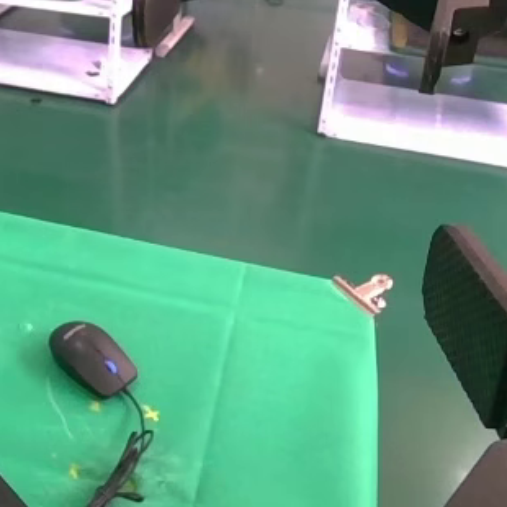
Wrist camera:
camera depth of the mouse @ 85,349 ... 70.2 cm
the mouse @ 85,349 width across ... 5.4 cm
